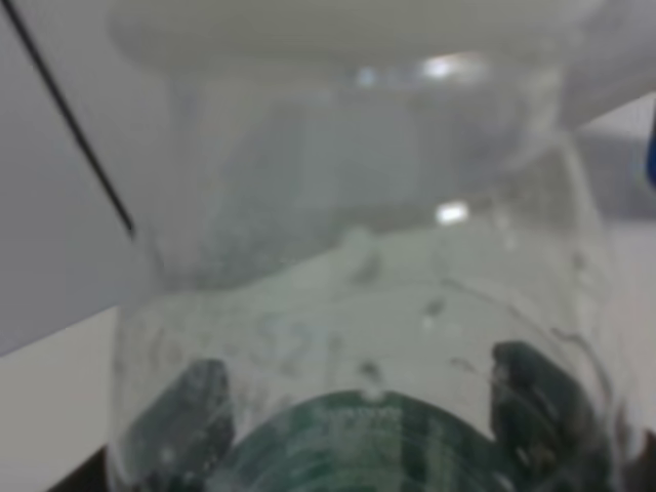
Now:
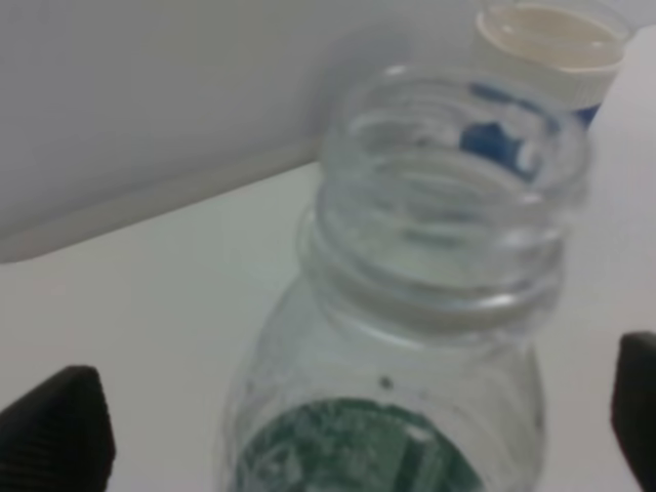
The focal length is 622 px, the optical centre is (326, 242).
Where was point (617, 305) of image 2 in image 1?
out of view
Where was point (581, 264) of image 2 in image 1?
out of view
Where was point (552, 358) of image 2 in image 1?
out of view
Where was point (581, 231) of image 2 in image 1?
out of view
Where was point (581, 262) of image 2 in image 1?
out of view
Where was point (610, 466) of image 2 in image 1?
out of view
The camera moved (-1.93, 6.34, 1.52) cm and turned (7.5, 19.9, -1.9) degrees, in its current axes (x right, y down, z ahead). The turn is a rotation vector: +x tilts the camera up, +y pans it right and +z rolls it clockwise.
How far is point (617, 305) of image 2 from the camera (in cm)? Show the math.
Same point in image 1: out of view, so can't triangulate
Depth ≈ 27.3 cm
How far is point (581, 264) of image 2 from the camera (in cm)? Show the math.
Same point in image 1: out of view, so can't triangulate
Depth ≈ 29.5 cm
